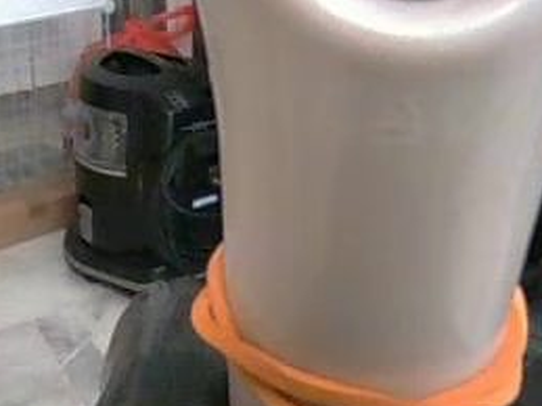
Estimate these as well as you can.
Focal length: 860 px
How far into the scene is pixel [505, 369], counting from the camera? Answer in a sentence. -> I'd estimate 66 mm.
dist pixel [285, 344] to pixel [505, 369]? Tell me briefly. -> Somewhere around 18 mm.
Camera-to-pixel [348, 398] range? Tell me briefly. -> About 60 mm.
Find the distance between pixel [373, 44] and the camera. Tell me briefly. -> About 69 mm.
